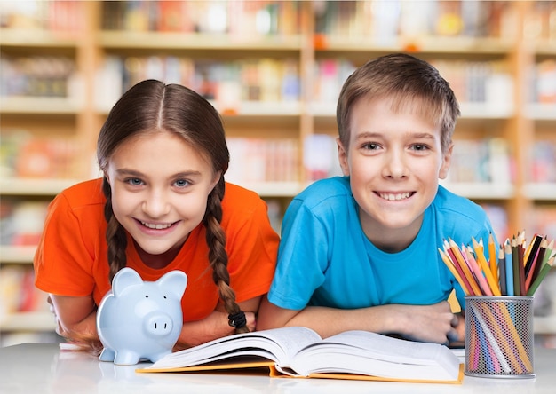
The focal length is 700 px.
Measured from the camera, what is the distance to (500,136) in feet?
10.2

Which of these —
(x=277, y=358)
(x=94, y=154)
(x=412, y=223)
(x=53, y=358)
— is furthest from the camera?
(x=94, y=154)

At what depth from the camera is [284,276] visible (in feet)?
3.84

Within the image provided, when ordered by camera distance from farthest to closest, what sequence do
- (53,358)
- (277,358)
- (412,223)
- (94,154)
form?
(94,154), (412,223), (53,358), (277,358)

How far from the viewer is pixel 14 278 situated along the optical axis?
3.02 m

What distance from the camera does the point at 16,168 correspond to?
3021mm

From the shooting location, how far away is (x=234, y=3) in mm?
3029

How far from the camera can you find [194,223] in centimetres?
112

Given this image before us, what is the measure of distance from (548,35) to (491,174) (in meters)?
0.65

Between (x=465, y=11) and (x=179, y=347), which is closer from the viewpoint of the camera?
(x=179, y=347)

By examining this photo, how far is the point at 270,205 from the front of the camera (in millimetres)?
3084

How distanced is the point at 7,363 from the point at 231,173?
2125mm

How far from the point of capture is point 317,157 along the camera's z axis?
2.99 m

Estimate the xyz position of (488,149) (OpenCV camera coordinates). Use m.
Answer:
(0.91, -0.20, 3.02)

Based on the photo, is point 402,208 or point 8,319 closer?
point 402,208

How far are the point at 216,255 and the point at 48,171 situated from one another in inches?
83.2

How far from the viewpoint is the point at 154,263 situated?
1233 millimetres

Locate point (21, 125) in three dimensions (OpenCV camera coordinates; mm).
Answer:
(-1174, -328, 3207)

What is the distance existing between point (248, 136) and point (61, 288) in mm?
2125

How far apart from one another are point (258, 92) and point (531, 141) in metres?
1.22

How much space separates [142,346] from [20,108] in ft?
7.66

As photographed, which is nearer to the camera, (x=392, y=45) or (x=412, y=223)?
(x=412, y=223)

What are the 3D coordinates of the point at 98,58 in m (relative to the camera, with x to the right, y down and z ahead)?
(-0.78, -0.60, 3.04)
